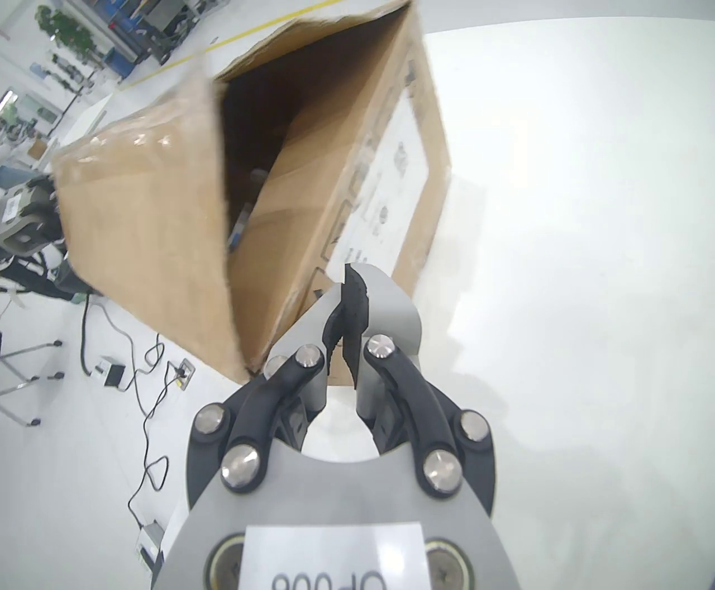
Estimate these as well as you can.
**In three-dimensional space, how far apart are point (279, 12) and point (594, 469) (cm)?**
363.6

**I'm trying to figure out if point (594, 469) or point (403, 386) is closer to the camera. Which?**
point (403, 386)

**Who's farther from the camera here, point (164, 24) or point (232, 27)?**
point (164, 24)

